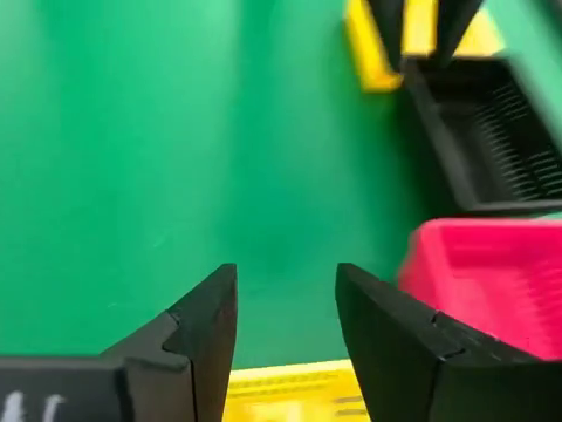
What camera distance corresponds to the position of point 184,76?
35.9cm

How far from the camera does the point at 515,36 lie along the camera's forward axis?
485mm

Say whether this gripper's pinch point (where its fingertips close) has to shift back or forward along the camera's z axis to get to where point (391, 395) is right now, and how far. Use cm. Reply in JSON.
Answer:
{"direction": "back", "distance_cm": 3.4}

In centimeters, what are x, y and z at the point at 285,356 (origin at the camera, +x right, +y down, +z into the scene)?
(0.2, 9.9, 25.7)

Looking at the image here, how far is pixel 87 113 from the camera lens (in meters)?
0.318

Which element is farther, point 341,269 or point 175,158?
point 175,158

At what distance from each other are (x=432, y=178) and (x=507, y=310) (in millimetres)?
110

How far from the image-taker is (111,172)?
0.972 ft

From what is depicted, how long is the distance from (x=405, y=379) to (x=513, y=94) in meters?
0.349

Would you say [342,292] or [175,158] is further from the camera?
[175,158]

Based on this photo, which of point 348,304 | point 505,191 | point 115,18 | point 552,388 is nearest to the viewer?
point 552,388

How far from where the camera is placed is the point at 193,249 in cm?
28.0

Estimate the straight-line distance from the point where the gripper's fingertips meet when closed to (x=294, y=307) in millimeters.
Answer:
173

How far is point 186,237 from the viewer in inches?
11.16

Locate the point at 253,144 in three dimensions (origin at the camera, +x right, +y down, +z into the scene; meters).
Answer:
(-0.025, -0.059, 0.336)

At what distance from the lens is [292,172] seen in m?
0.330

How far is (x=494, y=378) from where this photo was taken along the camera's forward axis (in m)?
0.049

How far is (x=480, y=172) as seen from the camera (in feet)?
1.155

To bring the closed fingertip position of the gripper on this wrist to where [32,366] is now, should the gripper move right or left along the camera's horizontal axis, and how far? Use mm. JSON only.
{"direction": "left", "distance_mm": 25}

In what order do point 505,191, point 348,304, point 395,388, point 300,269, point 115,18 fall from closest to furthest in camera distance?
1. point 395,388
2. point 348,304
3. point 300,269
4. point 505,191
5. point 115,18

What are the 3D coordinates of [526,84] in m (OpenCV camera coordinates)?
(0.207, -0.107, 0.336)

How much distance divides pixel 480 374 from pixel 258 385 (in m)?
0.181

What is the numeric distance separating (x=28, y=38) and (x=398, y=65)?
13.57 inches

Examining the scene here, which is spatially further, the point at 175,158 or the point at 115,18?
the point at 115,18

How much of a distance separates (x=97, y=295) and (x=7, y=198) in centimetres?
10.6

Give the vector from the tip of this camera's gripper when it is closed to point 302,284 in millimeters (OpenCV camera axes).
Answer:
(14, 36, 174)

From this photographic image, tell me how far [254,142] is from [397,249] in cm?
15.1
